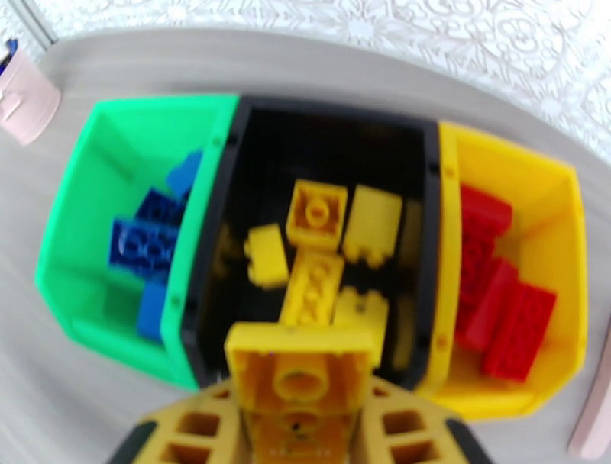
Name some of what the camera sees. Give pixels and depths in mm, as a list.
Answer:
- yellow bin (562,221): 165 mm
- yellow brick (301,367): 63 mm
- black bin (337,126): 176 mm
- green bin (92,153): 185 mm

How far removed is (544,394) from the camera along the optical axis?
13.8cm

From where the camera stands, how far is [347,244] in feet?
0.643

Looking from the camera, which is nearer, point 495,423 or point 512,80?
point 495,423

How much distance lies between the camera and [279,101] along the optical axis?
17.3 centimetres

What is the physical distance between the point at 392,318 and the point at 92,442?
0.286 meters

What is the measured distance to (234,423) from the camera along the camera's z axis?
0.063 meters

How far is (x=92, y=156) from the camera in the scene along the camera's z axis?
7.34 inches

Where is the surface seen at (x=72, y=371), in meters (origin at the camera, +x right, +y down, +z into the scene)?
(-0.211, 0.124, 0.208)

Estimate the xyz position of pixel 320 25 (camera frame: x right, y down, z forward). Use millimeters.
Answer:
(19, -236, 300)

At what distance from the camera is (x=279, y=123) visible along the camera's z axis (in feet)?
0.593

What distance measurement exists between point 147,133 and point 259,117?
95 mm

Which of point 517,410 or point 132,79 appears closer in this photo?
point 517,410

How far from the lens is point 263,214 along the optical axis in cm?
21.8

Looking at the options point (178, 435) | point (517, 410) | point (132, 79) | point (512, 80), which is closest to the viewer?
point (178, 435)

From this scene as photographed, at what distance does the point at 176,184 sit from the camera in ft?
0.637

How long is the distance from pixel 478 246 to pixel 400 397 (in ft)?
0.543

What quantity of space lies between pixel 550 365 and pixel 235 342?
20.6 cm
